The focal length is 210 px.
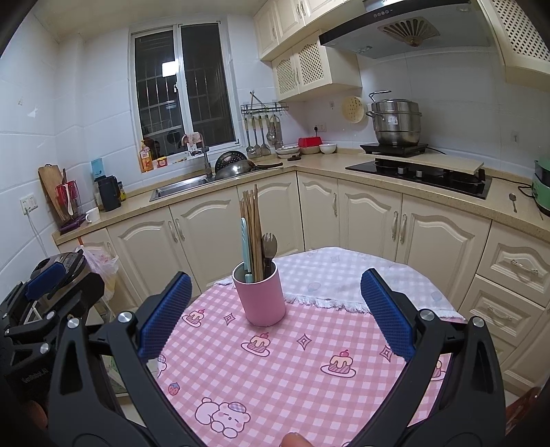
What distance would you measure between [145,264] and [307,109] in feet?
6.423

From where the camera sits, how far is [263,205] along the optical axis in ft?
4.592

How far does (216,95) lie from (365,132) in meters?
1.314

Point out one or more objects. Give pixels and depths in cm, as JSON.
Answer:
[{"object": "pink cup", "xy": [260, 295], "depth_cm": 33.4}, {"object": "hob", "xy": [423, 175], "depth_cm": 76.7}, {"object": "steel pot", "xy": [395, 120], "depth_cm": 86.8}, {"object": "white cloth", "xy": [344, 272], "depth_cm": 46.8}, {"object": "pink checked cloth", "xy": [292, 371], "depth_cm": 26.1}, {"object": "light blue utensil", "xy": [245, 248], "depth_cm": 38.1}]

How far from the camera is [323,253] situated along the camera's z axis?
554 millimetres

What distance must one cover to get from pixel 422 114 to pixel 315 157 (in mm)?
914

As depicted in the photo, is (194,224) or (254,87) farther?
(254,87)

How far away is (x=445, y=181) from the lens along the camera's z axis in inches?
27.68

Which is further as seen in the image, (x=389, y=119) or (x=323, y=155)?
(x=323, y=155)

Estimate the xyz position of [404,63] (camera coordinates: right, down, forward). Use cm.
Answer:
(81.9, -95.5, 92.9)

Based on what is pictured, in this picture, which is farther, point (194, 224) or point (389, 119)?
point (194, 224)

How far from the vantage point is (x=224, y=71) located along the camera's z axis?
5.241 feet

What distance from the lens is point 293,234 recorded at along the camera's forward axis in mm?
1592

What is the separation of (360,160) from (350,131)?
421mm

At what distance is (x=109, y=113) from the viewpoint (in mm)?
1157

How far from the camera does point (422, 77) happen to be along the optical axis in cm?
87.0

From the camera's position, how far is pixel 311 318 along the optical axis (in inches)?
14.22

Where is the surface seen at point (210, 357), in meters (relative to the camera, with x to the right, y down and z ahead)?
(-0.117, 0.257, 0.296)
